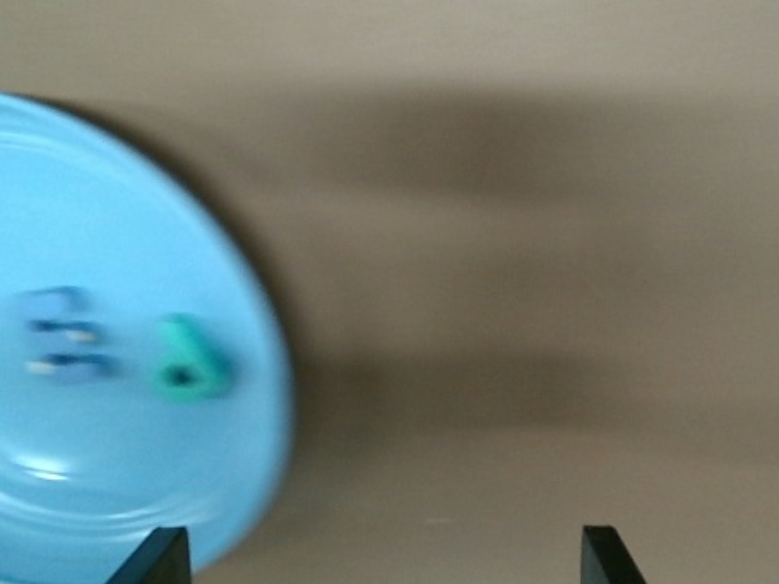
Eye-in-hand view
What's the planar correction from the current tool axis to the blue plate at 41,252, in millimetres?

129mm to the left, 69mm up

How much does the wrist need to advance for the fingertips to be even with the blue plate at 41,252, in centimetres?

7.8cm

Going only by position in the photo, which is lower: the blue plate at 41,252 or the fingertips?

the fingertips

